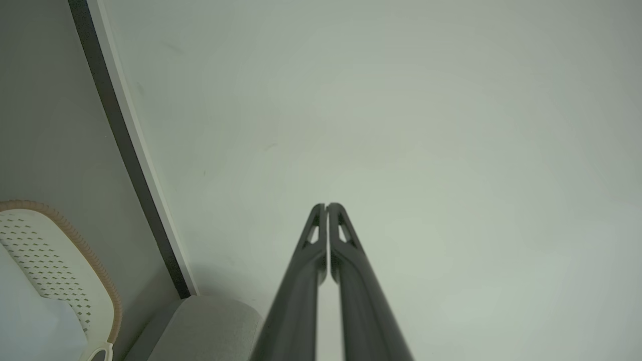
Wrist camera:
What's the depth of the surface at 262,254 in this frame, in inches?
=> About 29.4 inches.
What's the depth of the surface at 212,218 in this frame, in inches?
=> About 27.0 inches.
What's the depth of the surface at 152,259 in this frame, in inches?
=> About 27.8 inches.
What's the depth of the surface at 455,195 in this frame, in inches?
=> About 24.7 inches.
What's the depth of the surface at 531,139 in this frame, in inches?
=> About 21.4 inches.
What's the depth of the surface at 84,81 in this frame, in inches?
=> About 19.1 inches.
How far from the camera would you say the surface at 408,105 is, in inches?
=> About 20.7 inches.
